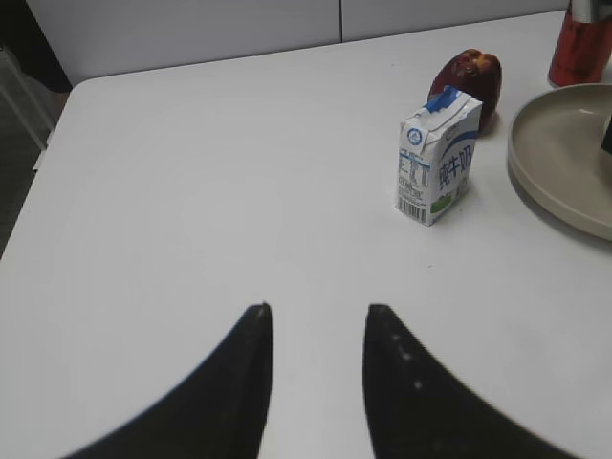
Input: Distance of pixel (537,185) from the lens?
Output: 39.5 cm.
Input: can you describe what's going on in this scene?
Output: a gripper with two dark fingers is pointed at a mostly empty white table. a few items sit toward the upper right, including a blue and white carton, a dark red fruit-like object, a beige round dish and something red at the edge.
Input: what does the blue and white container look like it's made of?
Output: cardboard, like a drink carton
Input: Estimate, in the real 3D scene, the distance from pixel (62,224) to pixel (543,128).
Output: 49.1 cm.
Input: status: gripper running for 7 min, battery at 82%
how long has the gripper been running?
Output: 7 min
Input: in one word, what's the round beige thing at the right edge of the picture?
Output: plate
